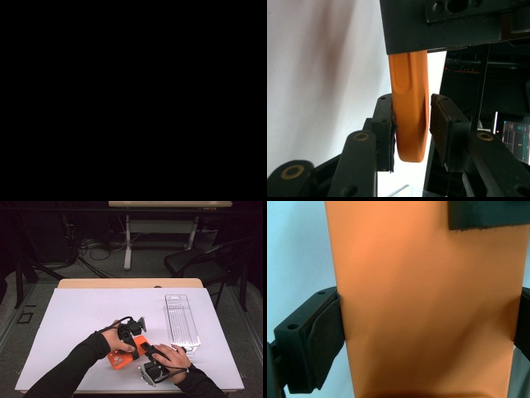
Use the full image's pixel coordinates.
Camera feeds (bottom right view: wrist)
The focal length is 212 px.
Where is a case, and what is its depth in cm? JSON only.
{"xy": [427, 279], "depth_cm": 7.8}
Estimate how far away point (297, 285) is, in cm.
14.1
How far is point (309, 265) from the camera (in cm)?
14.0
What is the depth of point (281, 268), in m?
0.137
